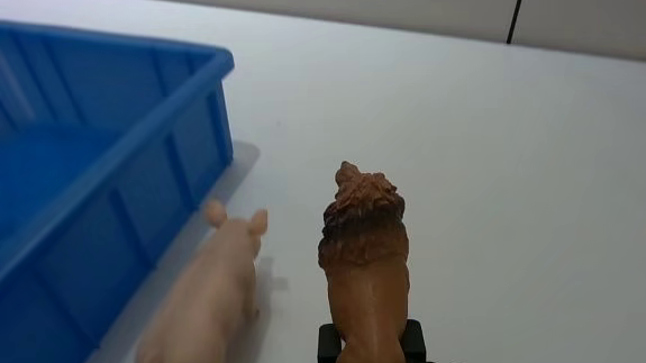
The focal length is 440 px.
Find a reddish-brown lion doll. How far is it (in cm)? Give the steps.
Position in the image: (363, 278)
Opposite edges: (328, 294), (408, 292)
Size in pixels = √((408 - 328)² + (294 - 292)²) = 80 px
True size ≈ 2.8 cm
Distance from the camera = focal length × true size / size in pixels = 440 × 2.8 / 80 = 15.4 cm
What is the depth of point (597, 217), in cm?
28.2
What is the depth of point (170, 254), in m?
0.242
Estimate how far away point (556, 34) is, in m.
0.451
